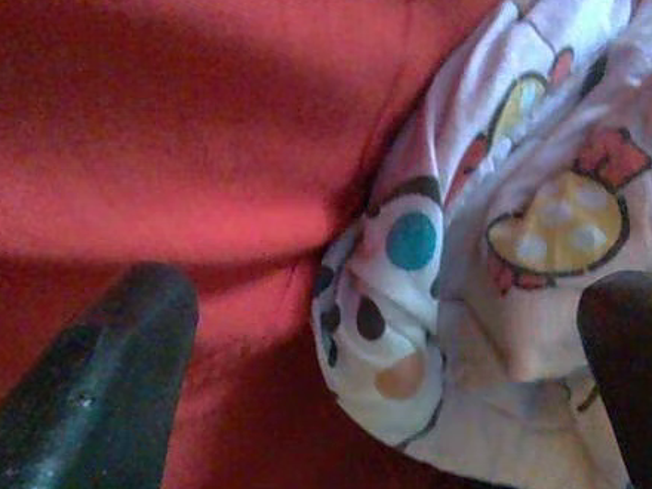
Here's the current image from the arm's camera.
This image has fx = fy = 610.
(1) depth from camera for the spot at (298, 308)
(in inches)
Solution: ~11.4 in
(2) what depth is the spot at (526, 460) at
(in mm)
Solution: ~325 mm
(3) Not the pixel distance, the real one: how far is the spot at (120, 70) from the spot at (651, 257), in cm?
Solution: ~23.3 cm
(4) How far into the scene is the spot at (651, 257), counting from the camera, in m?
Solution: ~0.258 m
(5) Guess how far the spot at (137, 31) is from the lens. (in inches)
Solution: ~4.5 in
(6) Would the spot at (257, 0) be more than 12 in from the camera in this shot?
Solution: no
